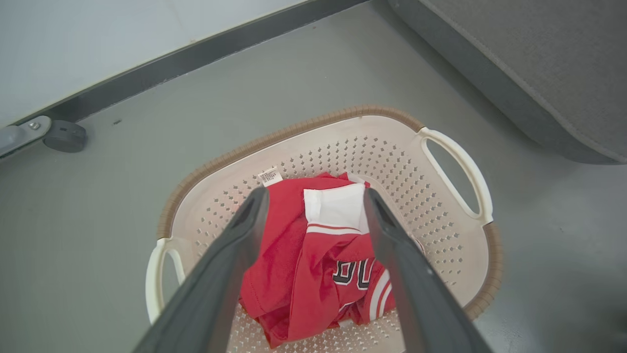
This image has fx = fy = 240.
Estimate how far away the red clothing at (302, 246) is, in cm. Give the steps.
Actual span ≈ 17.5 cm
Endpoints: (285, 180), (325, 329)
Apparent span = √((325 - 285)² + (329 - 180)²) = 154 px
Depth = focal length × actual span / apparent span = 240 × 17.5 / 154 = 27.3 cm
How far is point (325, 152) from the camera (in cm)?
30.4
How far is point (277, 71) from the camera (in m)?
0.463
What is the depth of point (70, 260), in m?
0.333
